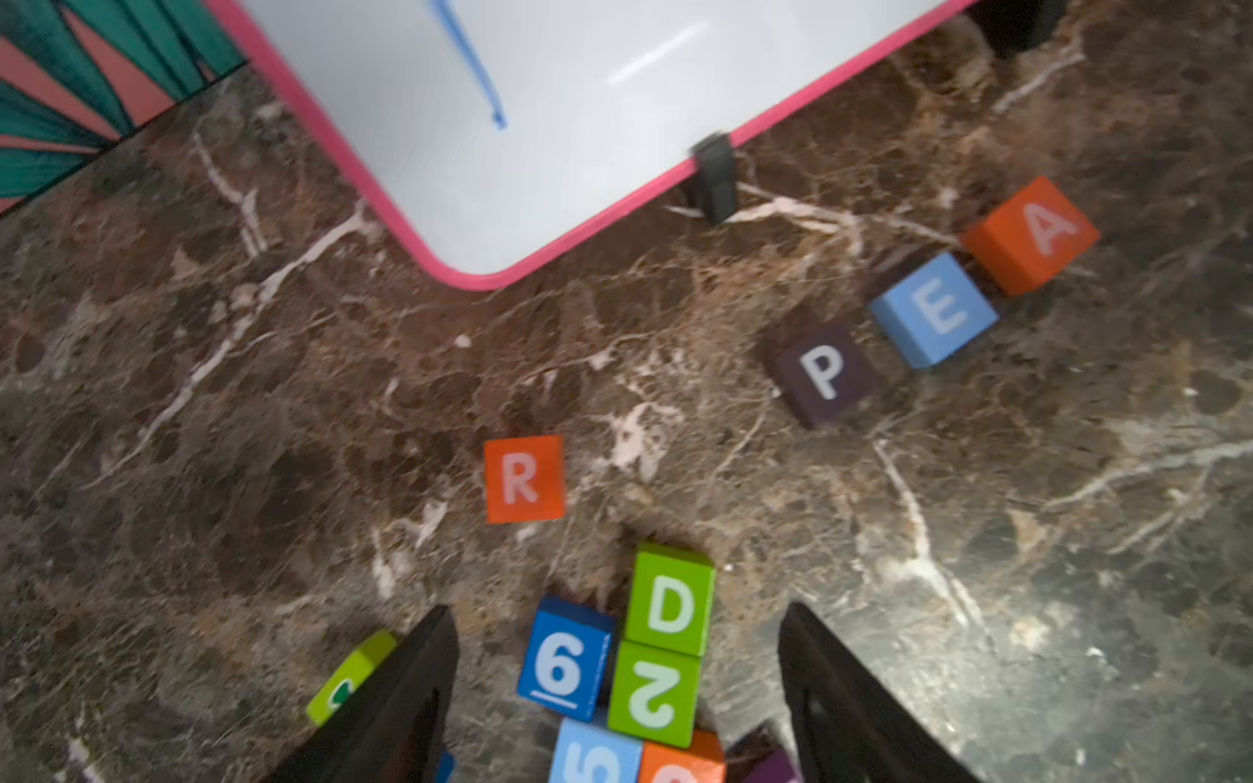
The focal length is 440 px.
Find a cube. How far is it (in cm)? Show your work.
Pixel: (572, 631)
Opposite edges: (529, 648), (605, 668)
Span in the image = √((605 − 529)² + (668 − 648)²) = 79 px
Actual span ≈ 2.9 cm
Distance from the camera = focal length × actual span ÷ span in the image = 440 × 2.9 ÷ 79 = 16.2 cm
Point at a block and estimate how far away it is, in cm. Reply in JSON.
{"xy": [933, 314], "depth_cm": 16.3}
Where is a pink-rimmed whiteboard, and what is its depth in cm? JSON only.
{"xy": [615, 79], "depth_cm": 13.9}
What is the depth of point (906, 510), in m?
0.171
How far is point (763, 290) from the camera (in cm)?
18.4
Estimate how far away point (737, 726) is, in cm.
16.8
